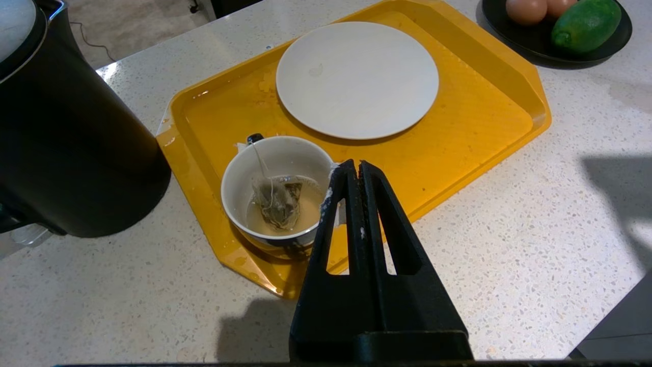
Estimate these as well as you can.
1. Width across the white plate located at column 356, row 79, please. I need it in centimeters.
20.4 cm wide.
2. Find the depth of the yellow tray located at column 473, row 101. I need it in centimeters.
About 42.3 cm.
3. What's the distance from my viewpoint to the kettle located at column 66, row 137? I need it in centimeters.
I'd say 24.8 cm.
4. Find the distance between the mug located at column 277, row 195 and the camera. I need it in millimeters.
It's roughly 305 mm from the lens.
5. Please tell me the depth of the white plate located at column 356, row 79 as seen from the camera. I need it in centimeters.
43.1 cm or so.
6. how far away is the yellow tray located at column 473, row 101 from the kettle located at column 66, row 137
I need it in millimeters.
Roughly 426 mm in a straight line.
